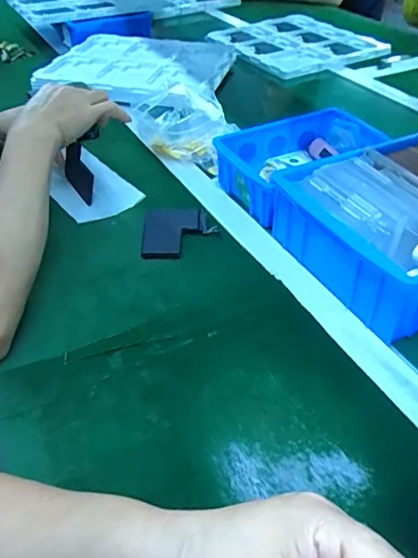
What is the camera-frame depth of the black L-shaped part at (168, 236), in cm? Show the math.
Opposite edges: (142, 230), (202, 230)
Real span across the line of sight ≈ 6.8 cm
Span in the image = 202 - 142 = 60 px
Focal length ≈ 500 px
Depth = focal length * real span / span in the image = 500 * 6.8 / 60 = 56.7 cm
